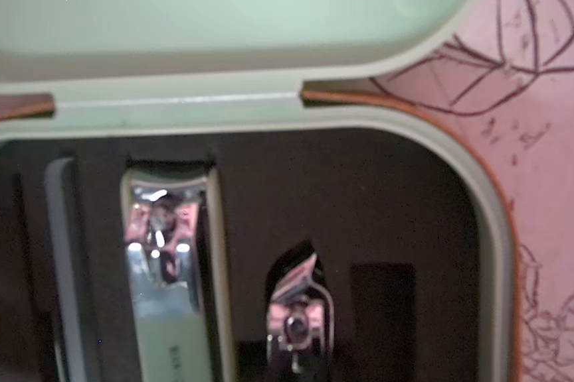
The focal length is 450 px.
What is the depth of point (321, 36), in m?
0.083
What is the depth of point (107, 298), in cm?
8.6
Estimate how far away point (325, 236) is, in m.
0.081
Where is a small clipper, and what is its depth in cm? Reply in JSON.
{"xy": [174, 258], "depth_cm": 8.0}
